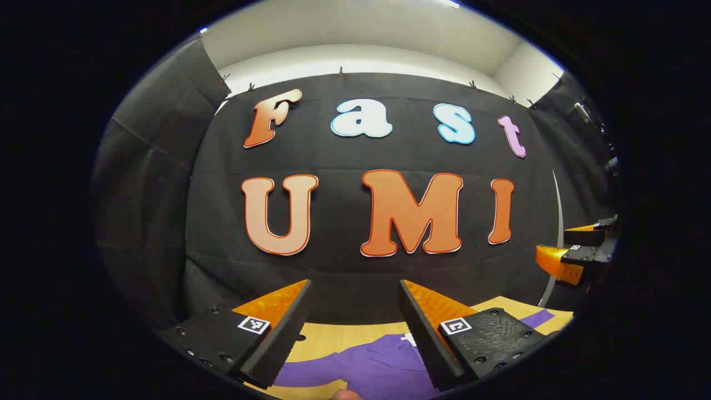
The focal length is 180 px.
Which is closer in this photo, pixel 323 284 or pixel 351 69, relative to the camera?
pixel 323 284

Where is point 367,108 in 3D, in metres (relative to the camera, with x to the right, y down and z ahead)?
(0.053, -0.463, 0.657)

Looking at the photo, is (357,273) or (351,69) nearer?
(357,273)

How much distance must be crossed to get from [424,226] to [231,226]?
75.1 cm

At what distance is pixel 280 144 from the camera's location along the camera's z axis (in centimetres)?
64.9

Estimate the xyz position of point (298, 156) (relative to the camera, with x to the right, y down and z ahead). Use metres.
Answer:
(-0.220, -0.208, 0.634)

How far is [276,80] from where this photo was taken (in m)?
0.75

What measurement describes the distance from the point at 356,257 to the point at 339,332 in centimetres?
40.7

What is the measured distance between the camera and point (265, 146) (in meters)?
0.65

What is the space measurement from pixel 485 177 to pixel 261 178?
0.93 m

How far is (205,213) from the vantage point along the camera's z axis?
23.31 inches

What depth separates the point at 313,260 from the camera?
1.929 feet

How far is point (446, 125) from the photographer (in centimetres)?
63.5

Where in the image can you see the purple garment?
(384, 366)

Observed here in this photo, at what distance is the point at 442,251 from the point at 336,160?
1.787ft

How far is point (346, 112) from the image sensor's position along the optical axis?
2.164 feet

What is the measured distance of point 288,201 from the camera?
611 millimetres
